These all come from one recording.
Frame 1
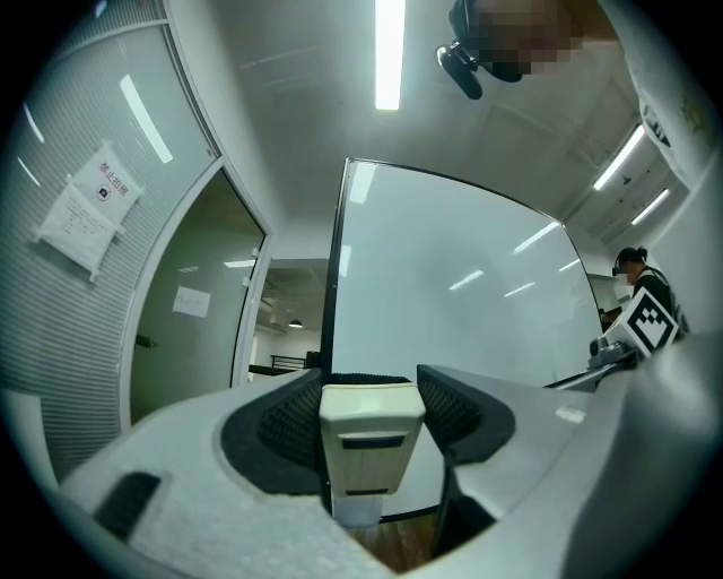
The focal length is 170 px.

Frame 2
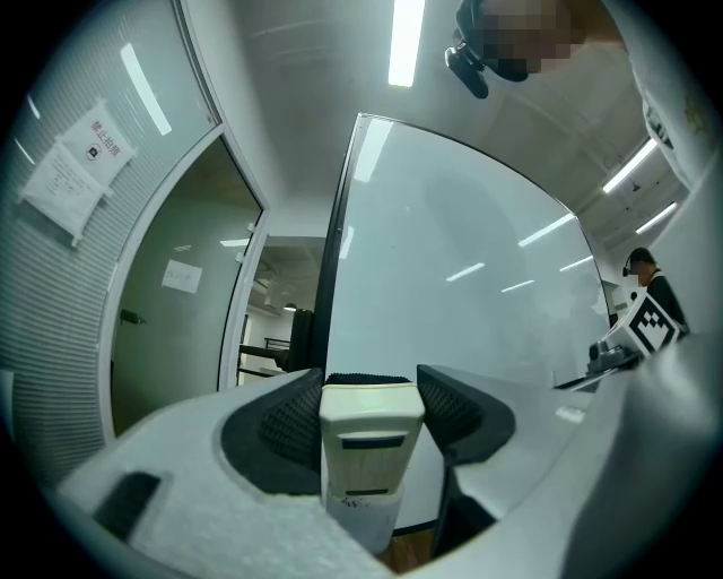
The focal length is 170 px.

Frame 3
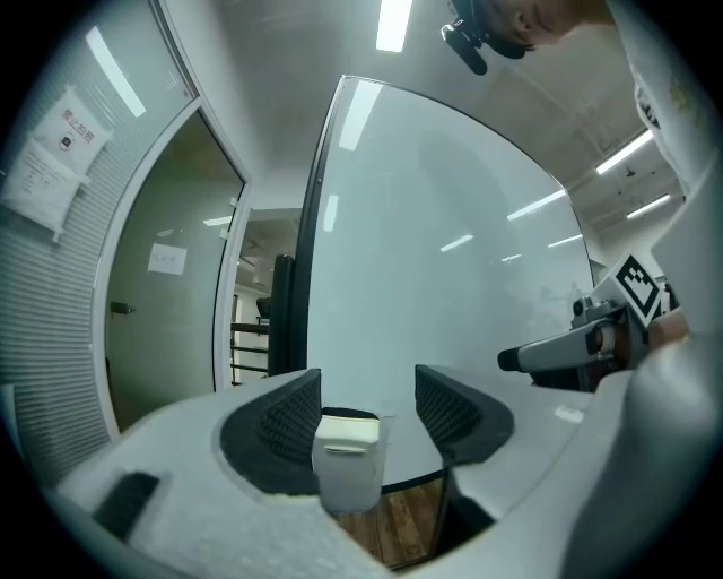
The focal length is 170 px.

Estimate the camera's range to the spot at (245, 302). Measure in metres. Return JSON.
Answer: {"result_m": 3.68}
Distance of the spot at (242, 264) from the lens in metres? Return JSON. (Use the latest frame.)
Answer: {"result_m": 3.40}
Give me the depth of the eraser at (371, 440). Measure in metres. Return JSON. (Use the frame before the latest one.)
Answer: {"result_m": 0.06}
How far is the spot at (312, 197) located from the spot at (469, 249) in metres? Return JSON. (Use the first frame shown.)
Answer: {"result_m": 2.23}
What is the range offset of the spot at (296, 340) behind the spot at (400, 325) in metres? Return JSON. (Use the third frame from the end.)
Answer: {"result_m": 3.75}
